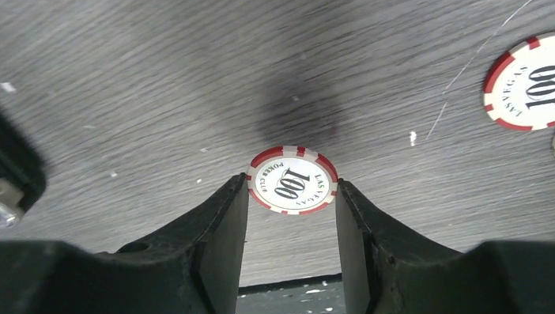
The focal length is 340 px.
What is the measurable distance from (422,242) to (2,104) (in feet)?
0.65

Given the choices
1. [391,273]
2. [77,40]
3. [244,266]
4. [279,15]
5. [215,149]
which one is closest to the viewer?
[391,273]

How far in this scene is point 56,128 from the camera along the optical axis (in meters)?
0.18

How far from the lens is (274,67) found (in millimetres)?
135

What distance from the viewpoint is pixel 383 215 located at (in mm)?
99

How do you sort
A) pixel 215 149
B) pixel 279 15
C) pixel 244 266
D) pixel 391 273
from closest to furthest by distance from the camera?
pixel 391 273 → pixel 279 15 → pixel 215 149 → pixel 244 266

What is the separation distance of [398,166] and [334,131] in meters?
0.04

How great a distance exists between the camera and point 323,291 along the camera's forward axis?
0.25 m

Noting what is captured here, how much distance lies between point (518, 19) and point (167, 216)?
20.1cm

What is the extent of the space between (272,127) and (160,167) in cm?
6.9

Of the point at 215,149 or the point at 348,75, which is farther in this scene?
the point at 215,149

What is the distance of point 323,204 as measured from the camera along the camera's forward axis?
0.15 metres

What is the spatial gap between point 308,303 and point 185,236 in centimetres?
20.7

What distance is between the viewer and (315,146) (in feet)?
0.52

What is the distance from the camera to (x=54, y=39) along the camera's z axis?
0.468 ft

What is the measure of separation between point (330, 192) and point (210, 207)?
0.188 feet

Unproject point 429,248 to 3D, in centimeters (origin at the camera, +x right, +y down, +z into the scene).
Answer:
(3.3, 2.0, 7.2)

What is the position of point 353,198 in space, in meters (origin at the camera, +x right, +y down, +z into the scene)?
(0.026, 0.014, 0.115)

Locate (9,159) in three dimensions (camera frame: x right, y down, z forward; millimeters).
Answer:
(-132, 1, 176)

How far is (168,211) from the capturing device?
0.694ft

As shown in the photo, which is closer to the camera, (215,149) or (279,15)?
(279,15)

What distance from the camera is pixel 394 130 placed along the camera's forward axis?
145 mm

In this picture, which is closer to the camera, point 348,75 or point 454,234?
point 348,75
